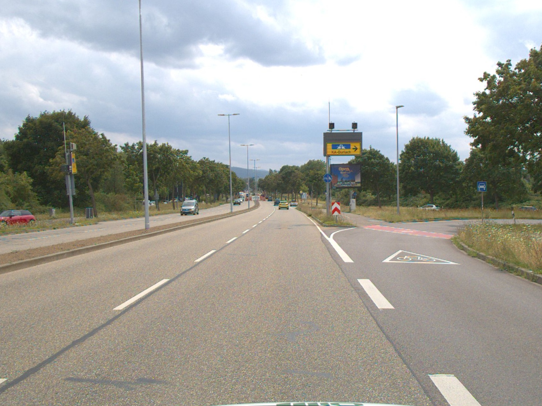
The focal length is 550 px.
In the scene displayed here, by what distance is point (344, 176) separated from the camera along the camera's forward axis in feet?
213

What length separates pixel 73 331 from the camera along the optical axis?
6.50 m

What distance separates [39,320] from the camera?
699 centimetres

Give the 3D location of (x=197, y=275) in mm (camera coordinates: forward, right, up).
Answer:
(11152, -1488, -1402)

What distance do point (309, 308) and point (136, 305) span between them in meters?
2.52

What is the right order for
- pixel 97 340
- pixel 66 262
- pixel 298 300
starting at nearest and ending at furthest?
pixel 97 340
pixel 298 300
pixel 66 262

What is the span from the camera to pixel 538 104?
38246 millimetres

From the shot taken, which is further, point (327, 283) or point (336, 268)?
point (336, 268)

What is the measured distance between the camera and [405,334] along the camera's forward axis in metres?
6.31

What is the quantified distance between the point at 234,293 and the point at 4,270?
530cm

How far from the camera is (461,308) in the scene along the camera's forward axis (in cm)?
788

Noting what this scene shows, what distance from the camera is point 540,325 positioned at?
6.70 metres

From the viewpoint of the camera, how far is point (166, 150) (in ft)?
264

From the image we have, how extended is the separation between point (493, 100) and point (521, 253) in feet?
82.2

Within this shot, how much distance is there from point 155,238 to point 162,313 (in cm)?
1483

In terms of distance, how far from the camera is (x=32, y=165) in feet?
212

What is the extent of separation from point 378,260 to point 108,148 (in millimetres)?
46960

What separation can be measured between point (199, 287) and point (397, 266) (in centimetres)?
530

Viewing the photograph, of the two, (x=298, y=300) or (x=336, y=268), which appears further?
(x=336, y=268)

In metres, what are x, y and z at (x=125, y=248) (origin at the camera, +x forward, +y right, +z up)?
(17.04, -4.49, -1.35)

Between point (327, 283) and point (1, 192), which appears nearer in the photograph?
point (327, 283)

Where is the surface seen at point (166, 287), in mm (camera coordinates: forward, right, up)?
(9532, -1812, -1391)

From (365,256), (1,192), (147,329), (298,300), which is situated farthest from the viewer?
(1,192)
